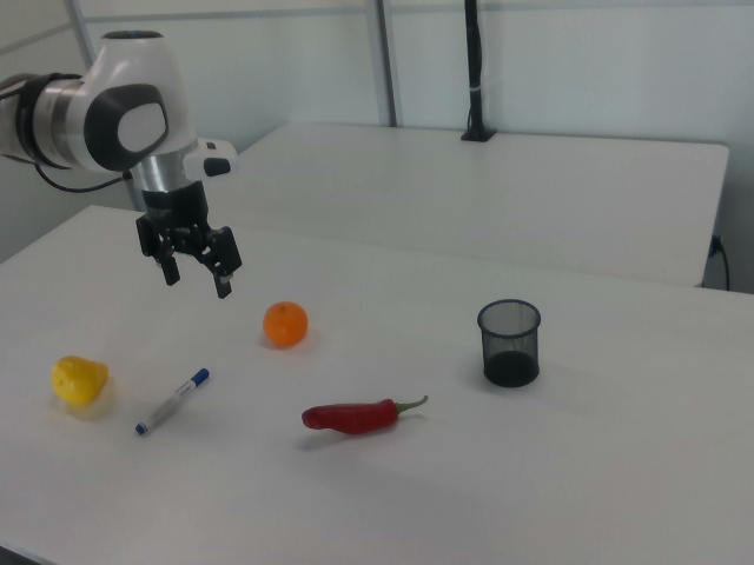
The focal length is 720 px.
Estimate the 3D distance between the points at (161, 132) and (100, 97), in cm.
8.0
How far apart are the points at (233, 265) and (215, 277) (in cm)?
3.4
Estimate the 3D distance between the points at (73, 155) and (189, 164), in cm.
14.3
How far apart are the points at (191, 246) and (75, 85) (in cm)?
24.9
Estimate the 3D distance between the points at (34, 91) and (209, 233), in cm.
25.9
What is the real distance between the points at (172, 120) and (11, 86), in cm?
17.3
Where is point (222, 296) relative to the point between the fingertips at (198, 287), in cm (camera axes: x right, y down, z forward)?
4.0, 1.1, -3.0
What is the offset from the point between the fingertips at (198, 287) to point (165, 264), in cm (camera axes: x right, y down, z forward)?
-4.5, -3.3, -0.6
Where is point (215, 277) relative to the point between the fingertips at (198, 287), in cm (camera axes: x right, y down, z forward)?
3.4, -1.5, -4.7
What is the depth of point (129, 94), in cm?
76.6
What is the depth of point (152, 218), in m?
0.91
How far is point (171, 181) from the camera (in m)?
0.87
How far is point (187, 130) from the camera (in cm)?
86.8
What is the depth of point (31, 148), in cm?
78.4
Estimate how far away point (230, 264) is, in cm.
94.1
